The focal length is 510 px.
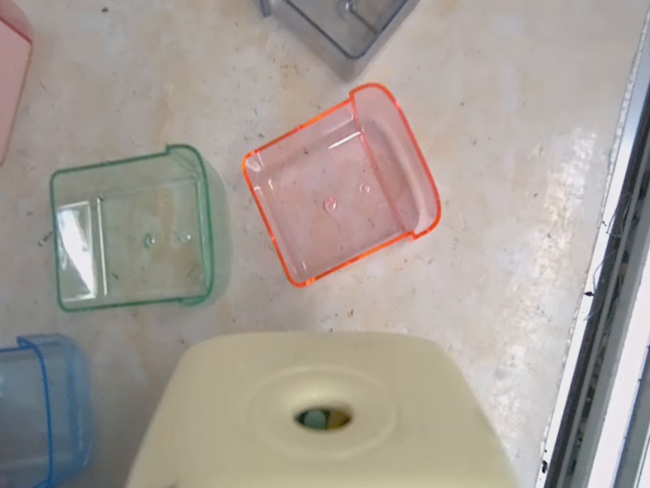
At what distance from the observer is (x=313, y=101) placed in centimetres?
21.1

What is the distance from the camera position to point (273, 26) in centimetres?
21.4

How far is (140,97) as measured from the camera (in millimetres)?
212

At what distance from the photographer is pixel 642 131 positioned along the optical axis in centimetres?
21.0

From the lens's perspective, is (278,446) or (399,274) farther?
(399,274)

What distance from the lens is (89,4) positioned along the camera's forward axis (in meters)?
0.216

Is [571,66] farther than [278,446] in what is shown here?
Yes

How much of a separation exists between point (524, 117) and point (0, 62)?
0.209m

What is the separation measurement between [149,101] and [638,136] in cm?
20.0

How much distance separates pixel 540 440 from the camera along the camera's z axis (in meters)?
0.199

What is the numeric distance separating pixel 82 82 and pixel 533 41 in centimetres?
18.9

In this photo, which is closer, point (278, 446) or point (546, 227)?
point (278, 446)

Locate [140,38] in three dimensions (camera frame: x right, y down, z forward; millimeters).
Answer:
(-78, -81, 214)

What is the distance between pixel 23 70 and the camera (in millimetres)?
207

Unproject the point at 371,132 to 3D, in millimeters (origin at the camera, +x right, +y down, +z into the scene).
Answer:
(19, -42, 208)

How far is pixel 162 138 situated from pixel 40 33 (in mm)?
70

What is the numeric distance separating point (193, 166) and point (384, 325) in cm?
9.8

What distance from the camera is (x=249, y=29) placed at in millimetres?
214

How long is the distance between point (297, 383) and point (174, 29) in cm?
18.4

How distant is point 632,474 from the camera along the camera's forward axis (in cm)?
19.8

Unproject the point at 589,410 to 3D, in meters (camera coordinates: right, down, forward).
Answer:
(0.103, 0.061, 0.201)
